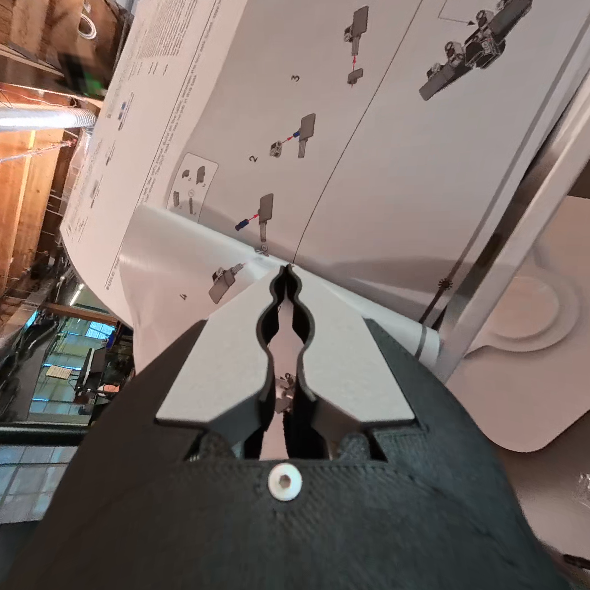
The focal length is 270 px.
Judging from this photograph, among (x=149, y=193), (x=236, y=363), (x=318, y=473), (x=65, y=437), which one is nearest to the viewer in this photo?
(x=318, y=473)

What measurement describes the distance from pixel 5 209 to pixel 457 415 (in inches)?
256.36

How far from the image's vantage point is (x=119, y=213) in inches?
9.10

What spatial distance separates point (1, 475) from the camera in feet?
14.936

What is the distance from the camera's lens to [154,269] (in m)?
0.173

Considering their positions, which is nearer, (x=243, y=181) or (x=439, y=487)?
(x=439, y=487)

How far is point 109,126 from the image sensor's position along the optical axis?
0.887 ft

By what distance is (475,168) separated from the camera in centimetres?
13.9

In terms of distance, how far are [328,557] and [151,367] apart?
61mm

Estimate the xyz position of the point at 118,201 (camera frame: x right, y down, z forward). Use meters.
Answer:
(-0.158, -0.084, 0.235)

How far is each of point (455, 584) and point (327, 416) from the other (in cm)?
3.4

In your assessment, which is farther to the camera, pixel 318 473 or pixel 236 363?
pixel 236 363

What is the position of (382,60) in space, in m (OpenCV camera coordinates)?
(0.050, -0.134, 0.155)

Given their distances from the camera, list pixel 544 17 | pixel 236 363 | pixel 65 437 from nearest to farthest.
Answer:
1. pixel 236 363
2. pixel 544 17
3. pixel 65 437

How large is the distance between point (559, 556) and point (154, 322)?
0.345m

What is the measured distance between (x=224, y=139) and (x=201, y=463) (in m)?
0.188

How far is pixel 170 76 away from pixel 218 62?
55 millimetres

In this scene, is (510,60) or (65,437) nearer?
(510,60)

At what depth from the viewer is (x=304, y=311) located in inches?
3.93

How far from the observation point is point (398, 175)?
0.485ft

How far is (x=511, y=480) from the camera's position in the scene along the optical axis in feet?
0.782

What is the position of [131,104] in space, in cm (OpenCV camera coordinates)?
(-15.2, -17.7, 24.5)

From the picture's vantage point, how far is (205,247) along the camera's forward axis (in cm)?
15.9
